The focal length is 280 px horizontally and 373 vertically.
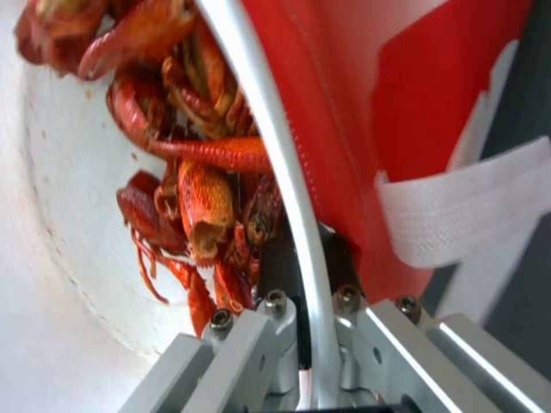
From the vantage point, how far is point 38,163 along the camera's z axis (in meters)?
0.165

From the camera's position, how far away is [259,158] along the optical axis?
0.119 meters

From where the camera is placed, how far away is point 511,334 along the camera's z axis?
0.306m

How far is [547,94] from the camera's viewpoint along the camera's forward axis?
0.776ft

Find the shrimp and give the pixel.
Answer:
[195,190]
